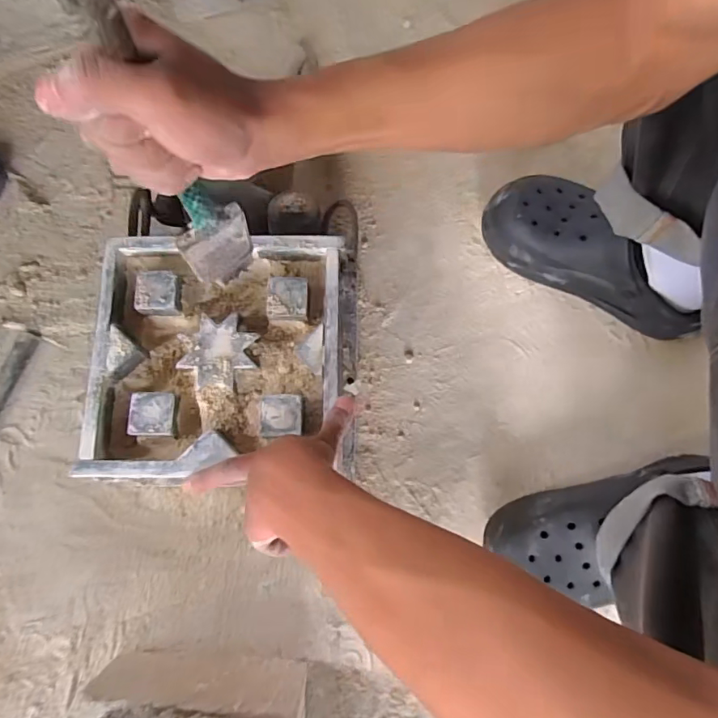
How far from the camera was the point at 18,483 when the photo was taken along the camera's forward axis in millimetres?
555

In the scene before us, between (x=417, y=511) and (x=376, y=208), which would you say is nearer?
(x=417, y=511)

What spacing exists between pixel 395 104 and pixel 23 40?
25.86 inches

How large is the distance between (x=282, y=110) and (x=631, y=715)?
0.283 metres

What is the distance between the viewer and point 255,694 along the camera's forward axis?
17.76 inches

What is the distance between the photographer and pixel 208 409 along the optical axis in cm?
45.4

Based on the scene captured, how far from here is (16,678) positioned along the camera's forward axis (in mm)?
517

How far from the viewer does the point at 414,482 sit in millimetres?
557

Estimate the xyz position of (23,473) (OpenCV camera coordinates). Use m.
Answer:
(-0.376, 0.129, 0.556)

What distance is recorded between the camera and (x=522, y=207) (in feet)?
1.771

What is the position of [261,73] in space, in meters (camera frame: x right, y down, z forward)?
(-0.132, -0.385, 0.663)

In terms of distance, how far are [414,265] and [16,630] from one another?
597mm

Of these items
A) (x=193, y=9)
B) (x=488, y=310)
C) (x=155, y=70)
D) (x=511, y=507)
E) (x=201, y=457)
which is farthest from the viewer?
(x=193, y=9)

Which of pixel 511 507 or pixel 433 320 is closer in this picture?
pixel 511 507

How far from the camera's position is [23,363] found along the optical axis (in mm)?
582

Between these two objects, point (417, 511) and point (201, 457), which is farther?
point (417, 511)

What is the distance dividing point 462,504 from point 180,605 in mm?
325

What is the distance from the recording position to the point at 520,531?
47.8 centimetres

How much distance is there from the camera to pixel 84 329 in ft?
1.944

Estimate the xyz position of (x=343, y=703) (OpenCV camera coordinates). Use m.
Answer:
(-0.016, 0.359, 0.517)

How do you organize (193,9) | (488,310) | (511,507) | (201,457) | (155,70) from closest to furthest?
(155,70), (201,457), (511,507), (488,310), (193,9)

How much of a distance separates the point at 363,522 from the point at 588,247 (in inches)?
16.63
